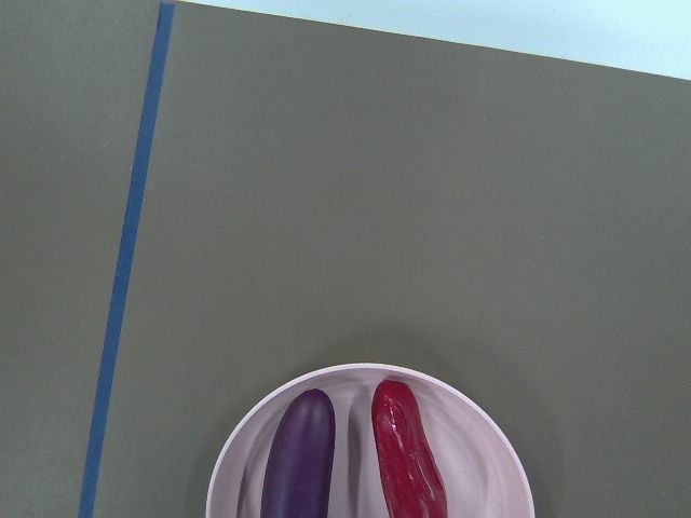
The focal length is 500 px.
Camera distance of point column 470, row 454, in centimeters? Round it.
Around 32 centimeters
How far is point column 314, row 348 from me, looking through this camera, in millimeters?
Around 333 millimeters
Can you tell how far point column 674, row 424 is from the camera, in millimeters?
Around 321 millimeters
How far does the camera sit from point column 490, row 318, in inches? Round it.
Around 13 inches
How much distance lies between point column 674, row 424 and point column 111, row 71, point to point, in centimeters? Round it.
Around 44 centimeters
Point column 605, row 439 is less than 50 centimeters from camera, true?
Yes
